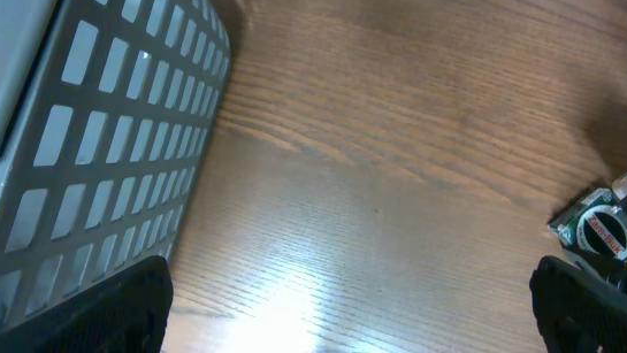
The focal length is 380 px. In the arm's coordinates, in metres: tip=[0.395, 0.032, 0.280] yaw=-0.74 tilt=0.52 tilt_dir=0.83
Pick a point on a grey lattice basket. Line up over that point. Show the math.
Grey lattice basket: pixel (104, 64)
Going straight down, the gripper lands at: (345, 198)
Error right in the image ≈ -0.115 m
Error up in the image ≈ 0.077 m
Image right, in the arm's axes = (cos(yaw), sin(yaw)) = (cos(-0.74), sin(-0.74)) = (0.738, -0.674)
Image up, in the arm's axes = (-sin(yaw), cos(yaw)) = (0.674, 0.738)
Move = error right · image right + error up · image up = -0.115 · (0.738, -0.674) + 0.077 · (0.674, 0.738) = (-0.033, 0.134) m
Goal = tip + move = (0.395, 0.032) + (-0.033, 0.134) = (0.362, 0.166) m
Length of the move = √((-0.033)² + 0.134²) = 0.138 m
Lined up before moving (within 0.02 m)? 0.138 ≥ 0.02, so no
